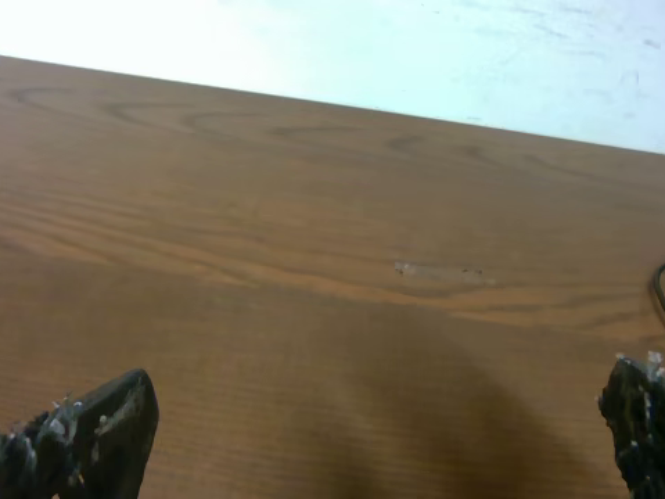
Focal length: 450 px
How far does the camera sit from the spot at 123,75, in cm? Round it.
62 centimetres
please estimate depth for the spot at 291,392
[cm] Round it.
27 centimetres
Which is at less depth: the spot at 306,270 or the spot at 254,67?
The spot at 306,270
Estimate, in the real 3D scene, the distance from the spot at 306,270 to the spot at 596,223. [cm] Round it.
30 centimetres
